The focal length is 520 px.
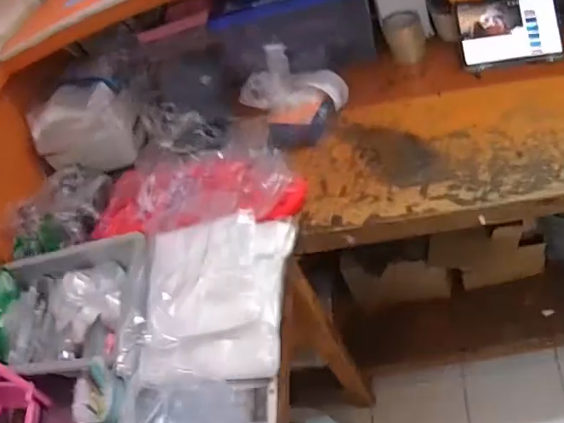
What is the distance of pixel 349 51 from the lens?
1.306m

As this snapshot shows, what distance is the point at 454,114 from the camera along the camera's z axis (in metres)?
1.086

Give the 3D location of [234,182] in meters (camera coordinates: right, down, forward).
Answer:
(-0.103, -0.061, 1.113)

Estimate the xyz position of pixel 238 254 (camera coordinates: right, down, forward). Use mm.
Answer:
(-83, 78, 973)

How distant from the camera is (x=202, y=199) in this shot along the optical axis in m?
1.094

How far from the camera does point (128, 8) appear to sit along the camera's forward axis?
3.528 feet

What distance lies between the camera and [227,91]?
4.455 feet

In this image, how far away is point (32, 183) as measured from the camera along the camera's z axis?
1.330 meters

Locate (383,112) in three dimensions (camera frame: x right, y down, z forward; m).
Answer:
(0.225, -0.228, 1.164)

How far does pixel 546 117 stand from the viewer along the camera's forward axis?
0.994 m

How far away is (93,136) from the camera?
132.0 cm

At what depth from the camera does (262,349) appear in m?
0.828
